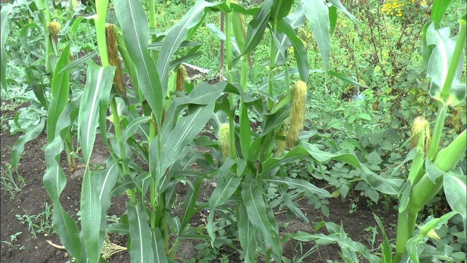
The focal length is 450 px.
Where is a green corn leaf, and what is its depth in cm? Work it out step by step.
Pixel: (60, 183)
Opposite edges: (65, 107), (71, 255)
Apparent size = sqrt((71 - 65)^2 + (255 - 107)^2) = 148 px
Actual size: about 34.2 cm
Depth = focal length * actual size / apparent size = 450 * 34.2 / 148 = 104.0 cm
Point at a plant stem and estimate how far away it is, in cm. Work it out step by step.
Pixel: (153, 182)
Opposite edges: (151, 119), (153, 229)
Apparent size = sqrt((153 - 151)^2 + (229 - 119)^2) = 110 px
Actual size: about 31.3 cm
Depth = focal length * actual size / apparent size = 450 * 31.3 / 110 = 128.0 cm
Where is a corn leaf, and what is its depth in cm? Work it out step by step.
Pixel: (338, 156)
Opposite edges: (268, 157), (403, 183)
Apparent size = sqrt((403 - 268)^2 + (183 - 157)^2) = 137 px
Actual size: about 35.1 cm
Depth = focal length * actual size / apparent size = 450 * 35.1 / 137 = 115.3 cm
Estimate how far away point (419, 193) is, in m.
1.034
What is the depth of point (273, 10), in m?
1.110
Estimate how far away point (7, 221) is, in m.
1.724
